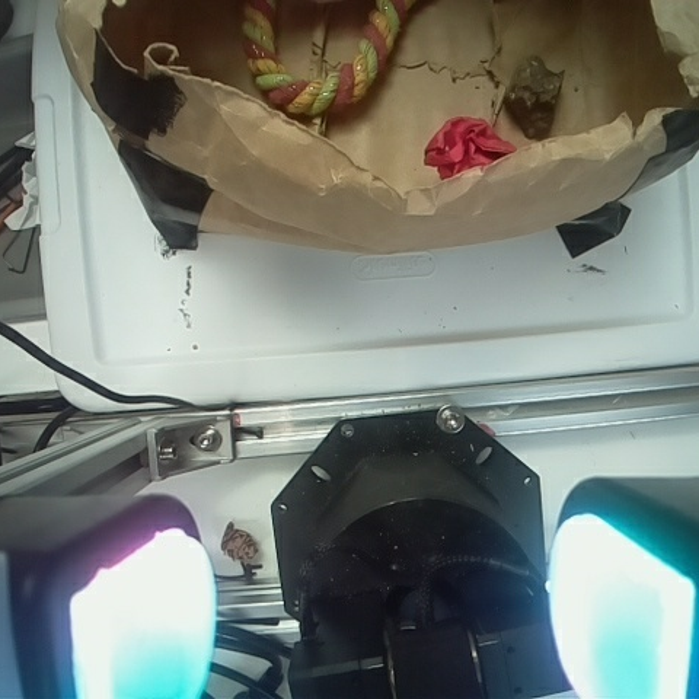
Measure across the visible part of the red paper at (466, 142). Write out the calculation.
Physical span ≈ 3.8 cm
Edges: (425, 157), (495, 133)
Span in pixels = √((495 − 425)² + (157 − 133)²) = 74 px
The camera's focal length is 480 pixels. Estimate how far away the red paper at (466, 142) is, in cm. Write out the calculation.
Distance = focal length × physical span ÷ span in pixels = 480 × 3.8 ÷ 74 = 24.6 cm
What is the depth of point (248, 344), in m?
0.304
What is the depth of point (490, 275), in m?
0.293
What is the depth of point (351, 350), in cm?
30.1
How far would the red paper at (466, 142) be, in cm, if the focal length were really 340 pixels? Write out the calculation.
Distance = focal length × physical span ÷ span in pixels = 340 × 3.8 ÷ 74 = 17.5 cm
